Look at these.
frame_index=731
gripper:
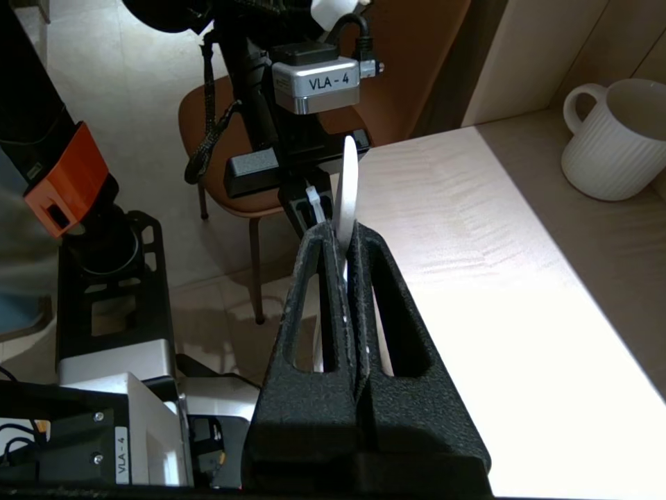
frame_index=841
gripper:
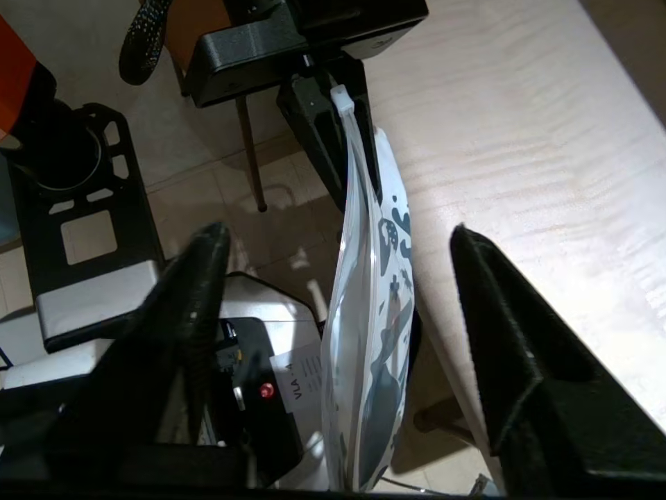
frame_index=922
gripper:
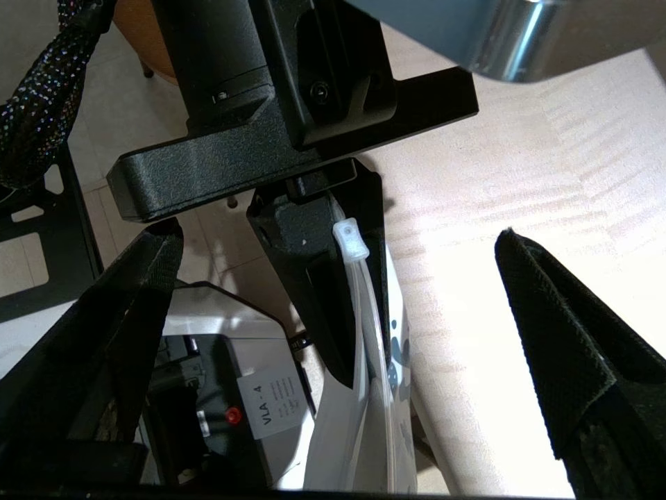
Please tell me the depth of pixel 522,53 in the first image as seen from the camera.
Around 49.6 centimeters

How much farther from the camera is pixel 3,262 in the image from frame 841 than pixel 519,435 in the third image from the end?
69.4 centimeters

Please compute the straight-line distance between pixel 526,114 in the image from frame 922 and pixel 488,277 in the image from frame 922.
Around 10.7 centimeters

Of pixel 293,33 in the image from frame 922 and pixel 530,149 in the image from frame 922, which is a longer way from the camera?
Pixel 530,149 in the image from frame 922

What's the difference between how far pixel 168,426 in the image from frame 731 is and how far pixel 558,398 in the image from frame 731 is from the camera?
Around 8.5 centimeters

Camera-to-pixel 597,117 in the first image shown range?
Around 47.3 centimeters

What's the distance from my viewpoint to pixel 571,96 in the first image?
Around 52.1 centimeters

